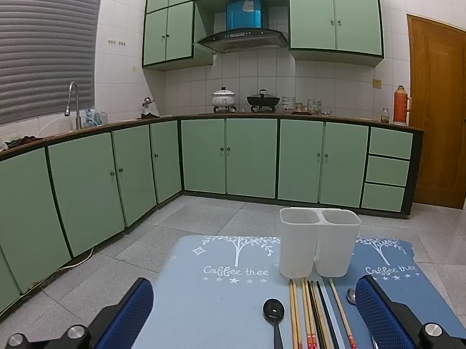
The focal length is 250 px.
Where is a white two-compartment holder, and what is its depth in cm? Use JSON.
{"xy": [320, 237], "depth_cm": 44.2}
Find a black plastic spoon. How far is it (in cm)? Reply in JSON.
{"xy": [273, 308], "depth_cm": 38.2}
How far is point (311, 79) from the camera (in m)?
2.191
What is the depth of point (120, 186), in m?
1.530
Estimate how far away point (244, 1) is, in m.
1.782
